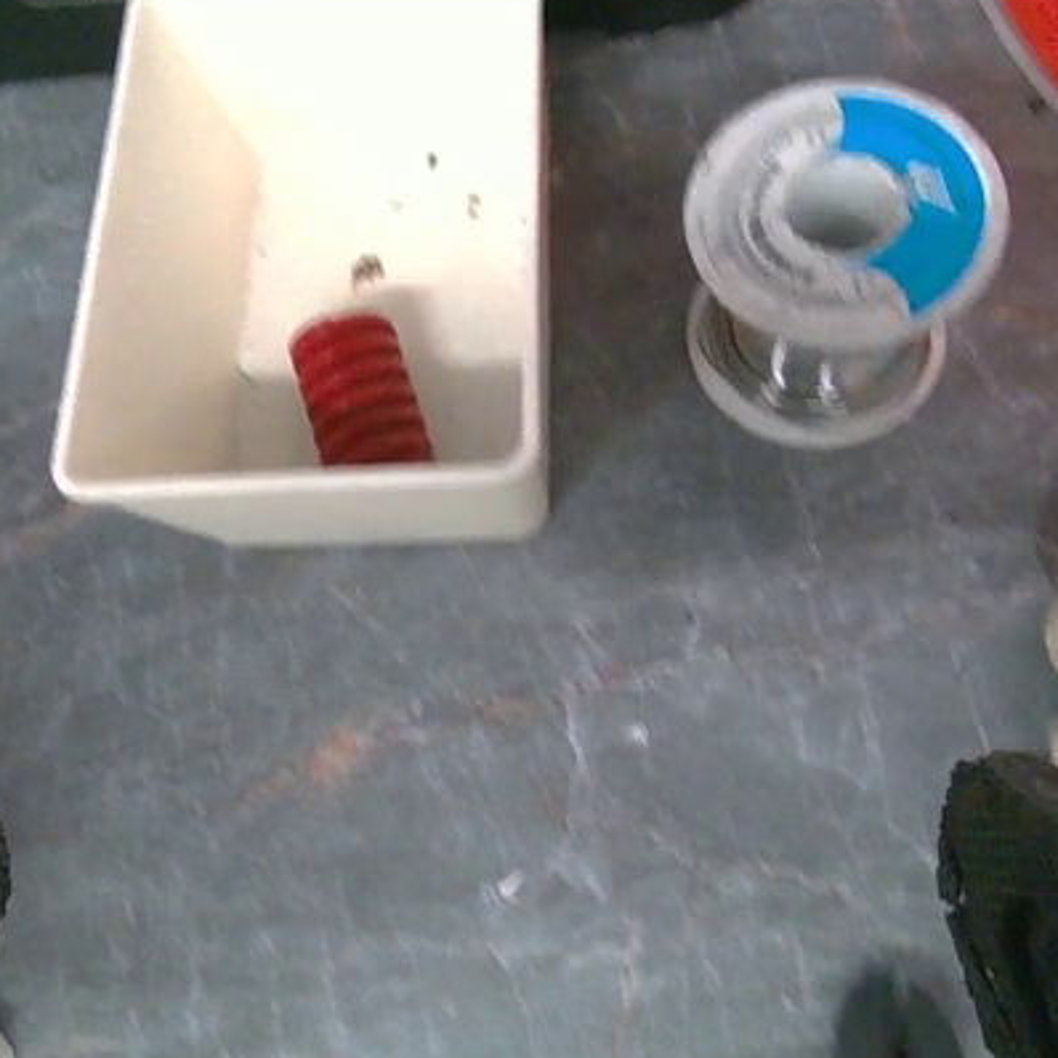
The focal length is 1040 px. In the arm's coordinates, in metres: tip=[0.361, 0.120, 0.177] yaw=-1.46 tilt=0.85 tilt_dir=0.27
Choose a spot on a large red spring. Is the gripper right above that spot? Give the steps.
Large red spring: at (349, 362)
Where the gripper would land: (582, 844)
Gap right in the picture: about -0.050 m
Gap up in the picture: about 0.116 m
Picture right, in the arm's axes = (cos(yaw), sin(yaw)) = (cos(-1.46), sin(-1.46)) = (0.111, -0.994)
Picture up, in the arm's axes = (-sin(yaw), cos(yaw)) = (0.994, 0.111)
Move = gap right * picture right + gap up * picture up = -0.050 * (0.111, -0.994) + 0.116 * (0.994, 0.111) = (0.110, 0.063) m
New position = tip + move = (0.361, 0.120) + (0.110, 0.063) = (0.471, 0.183) m
Length of the move = sqrt(0.110^2 + 0.063^2) = 0.127 m
Lined up (within 0.02 m)? 0.127 >= 0.02, so no
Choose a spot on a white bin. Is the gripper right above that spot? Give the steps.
White bin: at (325, 110)
Where the gripper would land: (582, 844)
Gap right in the picture: about -0.063 m
Gap up in the picture: about 0.206 m
Picture right, in the arm's axes = (cos(yaw), sin(yaw)) = (cos(-1.46), sin(-1.46)) = (0.111, -0.994)
Picture up, in the arm's axes = (-sin(yaw), cos(yaw)) = (0.994, 0.111)
Move = gap right * picture right + gap up * picture up = -0.063 * (0.111, -0.994) + 0.206 * (0.994, 0.111) = (0.198, 0.085) m
New position = tip + move = (0.361, 0.120) + (0.198, 0.085) = (0.559, 0.205) m
Length of the move = sqrt(0.198^2 + 0.085^2) = 0.215 m
Lined up (within 0.02 m)? 0.215 >= 0.02, so no
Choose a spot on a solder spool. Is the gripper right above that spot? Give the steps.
Solder spool: at (846, 203)
Where the gripper would land: (582, 844)
Gap right in the picture: about 0.068 m
Gap up in the picture: about 0.127 m
Picture right, in the arm's axes = (cos(yaw), sin(yaw)) = (cos(-1.46), sin(-1.46)) = (0.111, -0.994)
Picture up, in the arm's axes = (-sin(yaw), cos(yaw)) = (0.994, 0.111)
Move = gap right * picture right + gap up * picture up = 0.068 * (0.111, -0.994) + 0.127 * (0.994, 0.111) = (0.134, -0.053) m
New position = tip + move = (0.361, 0.120) + (0.134, -0.053) = (0.495, 0.067) m
Length of the move = sqrt(0.134^2 + (-0.053)^2) = 0.144 m
Lined up (within 0.02 m)? 0.144 >= 0.02, so no
